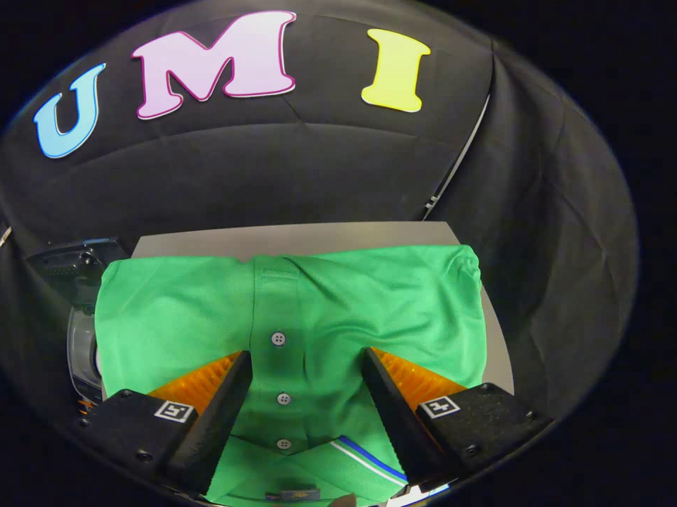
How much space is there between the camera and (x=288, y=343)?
138 millimetres

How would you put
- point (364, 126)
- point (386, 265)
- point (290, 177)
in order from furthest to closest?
point (290, 177)
point (364, 126)
point (386, 265)

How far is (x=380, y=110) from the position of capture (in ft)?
1.43

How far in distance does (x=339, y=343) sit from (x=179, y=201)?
23.71 inches

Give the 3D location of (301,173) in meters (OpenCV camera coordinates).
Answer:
(-0.088, -0.233, 0.548)

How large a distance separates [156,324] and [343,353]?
0.14m

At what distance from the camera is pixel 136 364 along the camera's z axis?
0.338 ft

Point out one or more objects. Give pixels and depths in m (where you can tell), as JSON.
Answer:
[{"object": "folded green polo shirt", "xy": [345, 302], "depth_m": 0.162}, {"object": "grey table", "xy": [302, 239], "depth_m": 0.237}, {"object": "washing machine", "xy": [80, 310]}]

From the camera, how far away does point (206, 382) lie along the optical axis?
86 millimetres

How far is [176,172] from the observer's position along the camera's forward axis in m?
0.43

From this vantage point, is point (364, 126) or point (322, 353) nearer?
point (322, 353)

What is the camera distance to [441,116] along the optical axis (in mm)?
461

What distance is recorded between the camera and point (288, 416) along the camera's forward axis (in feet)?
0.34

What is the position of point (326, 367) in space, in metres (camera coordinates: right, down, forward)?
(-0.005, 0.083, 0.130)

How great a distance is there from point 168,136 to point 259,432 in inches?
23.66

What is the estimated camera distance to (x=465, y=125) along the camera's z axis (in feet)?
1.59

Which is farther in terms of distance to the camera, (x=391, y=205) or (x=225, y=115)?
(x=391, y=205)

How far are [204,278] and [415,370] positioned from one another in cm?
17.0
